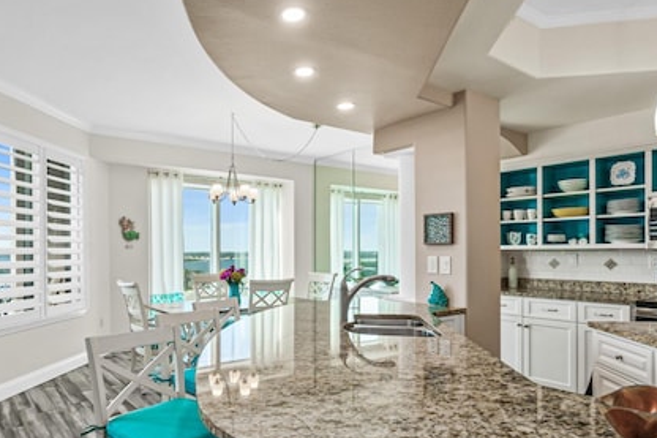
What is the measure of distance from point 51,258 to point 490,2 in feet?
13.9

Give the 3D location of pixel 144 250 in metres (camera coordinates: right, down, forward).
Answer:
(-2.31, 0.40, 5.42)

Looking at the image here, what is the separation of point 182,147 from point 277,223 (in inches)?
72.6

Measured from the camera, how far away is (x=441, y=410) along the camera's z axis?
108 centimetres

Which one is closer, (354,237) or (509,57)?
(509,57)

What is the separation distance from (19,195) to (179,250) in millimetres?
2179

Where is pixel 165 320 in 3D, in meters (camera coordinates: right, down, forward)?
(-0.72, 0.45, 1.89)

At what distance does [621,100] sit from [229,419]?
12.5ft

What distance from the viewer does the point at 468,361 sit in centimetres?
157

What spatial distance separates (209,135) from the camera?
5.40 meters

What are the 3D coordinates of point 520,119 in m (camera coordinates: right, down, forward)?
(1.56, -0.80, 4.15)

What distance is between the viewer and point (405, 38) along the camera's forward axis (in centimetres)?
222

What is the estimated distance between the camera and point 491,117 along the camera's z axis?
350 cm

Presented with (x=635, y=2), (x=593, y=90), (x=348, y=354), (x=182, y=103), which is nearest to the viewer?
(x=348, y=354)

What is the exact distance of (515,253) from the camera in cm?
513

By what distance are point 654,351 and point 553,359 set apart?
6.61 feet

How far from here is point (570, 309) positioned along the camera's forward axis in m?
4.05

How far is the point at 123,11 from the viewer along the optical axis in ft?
8.63

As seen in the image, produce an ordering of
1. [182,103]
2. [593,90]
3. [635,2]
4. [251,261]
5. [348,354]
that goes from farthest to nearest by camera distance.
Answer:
[251,261] > [182,103] > [593,90] > [635,2] > [348,354]

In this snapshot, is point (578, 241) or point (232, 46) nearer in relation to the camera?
point (232, 46)

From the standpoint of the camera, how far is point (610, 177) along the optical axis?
14.8ft

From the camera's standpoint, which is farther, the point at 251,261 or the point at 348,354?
the point at 251,261

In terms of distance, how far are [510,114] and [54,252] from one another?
14.0ft
